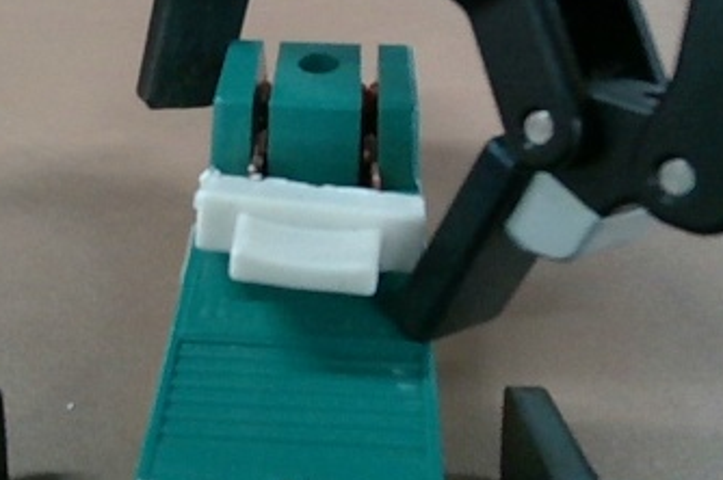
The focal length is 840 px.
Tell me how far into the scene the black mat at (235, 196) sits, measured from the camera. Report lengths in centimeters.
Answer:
No black mat visible
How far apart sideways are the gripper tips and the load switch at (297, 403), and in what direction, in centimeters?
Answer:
0.9 cm right
